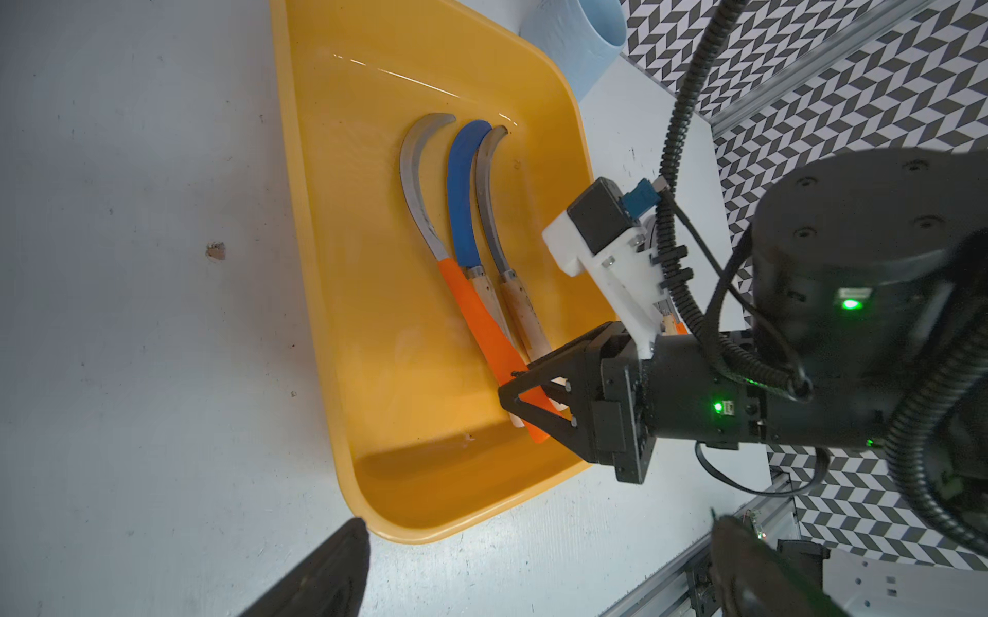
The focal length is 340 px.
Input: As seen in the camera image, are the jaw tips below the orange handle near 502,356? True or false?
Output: True.
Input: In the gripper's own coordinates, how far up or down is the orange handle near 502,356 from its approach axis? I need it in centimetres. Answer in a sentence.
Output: The gripper's vertical error to the orange handle near 502,356, expressed in its own frame, is 5.6 centimetres down.
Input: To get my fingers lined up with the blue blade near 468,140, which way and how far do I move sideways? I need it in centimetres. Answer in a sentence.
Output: Seen from the wrist camera, the blue blade near 468,140 is offset from the fingertips by 4.2 centimetres to the left.
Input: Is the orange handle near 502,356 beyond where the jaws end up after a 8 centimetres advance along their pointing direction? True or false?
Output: true
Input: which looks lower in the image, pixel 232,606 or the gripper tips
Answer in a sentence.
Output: In the image, pixel 232,606 appears lower than the gripper tips.
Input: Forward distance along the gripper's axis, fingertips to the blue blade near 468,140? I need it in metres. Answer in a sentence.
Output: The remaining forward travel before the fingers are even with the blue blade near 468,140 is 0.303 metres.
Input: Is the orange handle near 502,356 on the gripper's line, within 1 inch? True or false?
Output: false
